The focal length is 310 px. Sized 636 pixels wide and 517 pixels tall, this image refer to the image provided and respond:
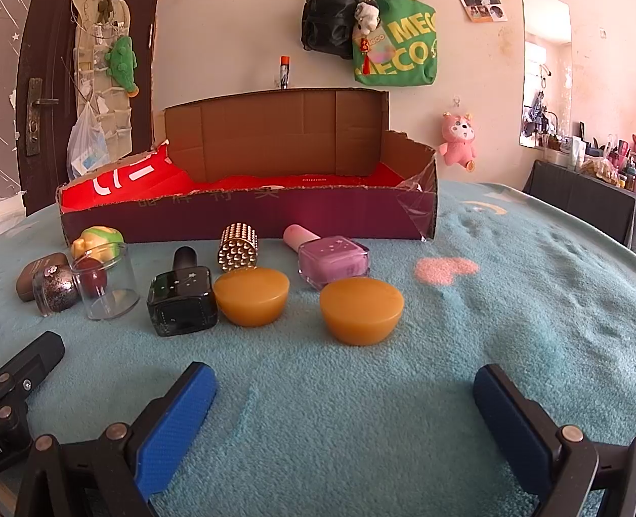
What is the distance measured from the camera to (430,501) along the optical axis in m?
0.062

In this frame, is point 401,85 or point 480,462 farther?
point 401,85

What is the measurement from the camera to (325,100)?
16.66 inches

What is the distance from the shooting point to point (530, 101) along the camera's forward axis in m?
1.048

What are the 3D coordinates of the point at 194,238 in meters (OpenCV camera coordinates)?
(-0.104, -0.018, 0.248)

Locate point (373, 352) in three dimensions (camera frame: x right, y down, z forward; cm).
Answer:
(2.3, 3.9, 12.4)

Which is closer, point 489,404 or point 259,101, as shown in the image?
point 489,404

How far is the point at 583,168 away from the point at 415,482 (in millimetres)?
1496

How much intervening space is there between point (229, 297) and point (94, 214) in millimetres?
197

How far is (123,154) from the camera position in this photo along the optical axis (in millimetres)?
1106

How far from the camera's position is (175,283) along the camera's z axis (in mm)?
145

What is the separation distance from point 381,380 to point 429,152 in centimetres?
17.6

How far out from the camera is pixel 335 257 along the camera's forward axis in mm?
172

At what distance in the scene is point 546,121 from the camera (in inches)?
41.96

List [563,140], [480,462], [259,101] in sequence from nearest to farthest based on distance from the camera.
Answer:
[480,462] < [259,101] < [563,140]

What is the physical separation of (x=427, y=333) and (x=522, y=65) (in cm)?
152.7

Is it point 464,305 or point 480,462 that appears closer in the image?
point 480,462

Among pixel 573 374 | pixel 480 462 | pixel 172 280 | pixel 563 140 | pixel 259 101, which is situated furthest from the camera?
pixel 563 140

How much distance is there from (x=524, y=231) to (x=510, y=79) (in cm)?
126.9

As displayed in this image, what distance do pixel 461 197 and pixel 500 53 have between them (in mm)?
1181

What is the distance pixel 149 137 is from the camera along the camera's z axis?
4.233ft

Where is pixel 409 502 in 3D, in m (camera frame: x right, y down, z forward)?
(0.024, 0.067, 0.063)

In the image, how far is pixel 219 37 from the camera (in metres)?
1.099
